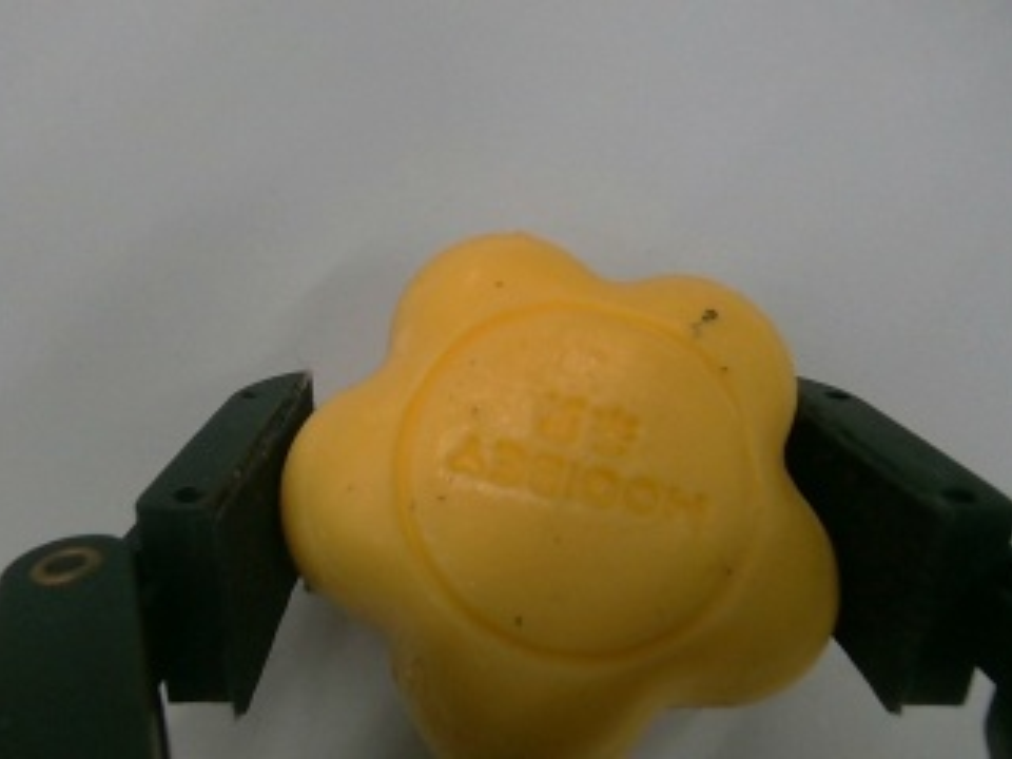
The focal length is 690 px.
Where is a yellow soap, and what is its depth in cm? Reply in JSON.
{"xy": [548, 513], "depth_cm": 6.4}
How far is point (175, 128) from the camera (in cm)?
12.4
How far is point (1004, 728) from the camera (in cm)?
6.4
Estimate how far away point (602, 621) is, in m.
0.063
